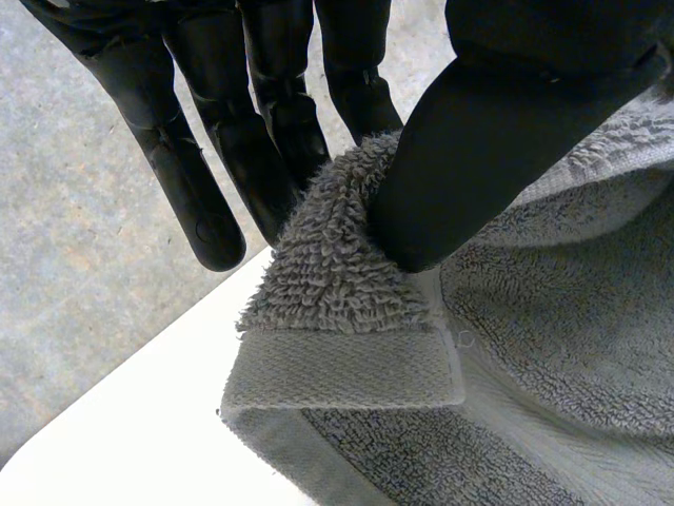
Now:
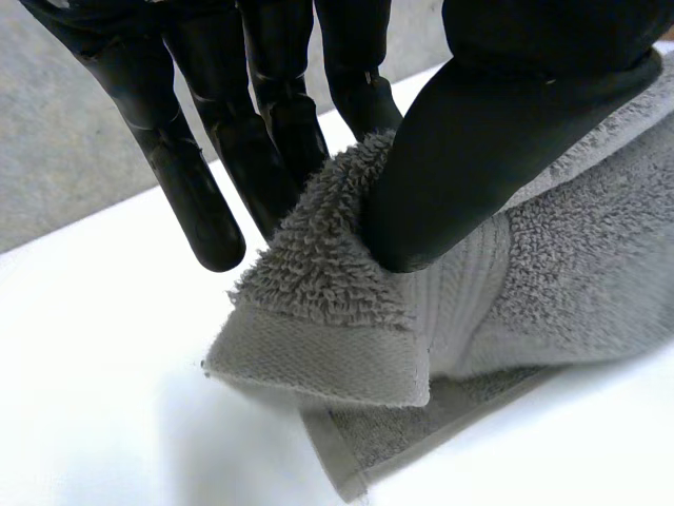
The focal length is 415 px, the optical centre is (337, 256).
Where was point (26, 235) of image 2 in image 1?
[124, 353]
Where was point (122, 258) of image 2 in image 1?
[211, 354]
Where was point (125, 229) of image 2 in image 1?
[209, 325]
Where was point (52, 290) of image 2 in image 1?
[153, 401]
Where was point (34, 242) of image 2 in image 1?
[132, 358]
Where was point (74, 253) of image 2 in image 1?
[167, 360]
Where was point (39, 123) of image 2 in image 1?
[118, 247]
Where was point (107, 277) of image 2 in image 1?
[201, 376]
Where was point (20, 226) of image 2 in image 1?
[117, 345]
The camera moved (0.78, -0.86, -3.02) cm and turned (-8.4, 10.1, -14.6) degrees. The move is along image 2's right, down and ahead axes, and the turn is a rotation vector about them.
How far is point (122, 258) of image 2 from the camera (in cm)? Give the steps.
In image 1: (211, 354)
Lens distortion: small
Corrected for the turn = (211, 354) rotated by (8.4, -10.1, 14.6) degrees = (115, 251)
Disparity in x = 115 − 122 = -7 px, too small to triangulate
Estimated depth ≈ 51.2 cm
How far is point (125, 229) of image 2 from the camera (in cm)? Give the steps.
In image 1: (209, 325)
Lens distortion: small
Corrected for the turn = (209, 325) rotated by (8.4, -10.1, 14.6) degrees = (119, 221)
Disparity in y = 221 − 229 = -8 px, too small to triangulate
Estimated depth ≈ 55.9 cm
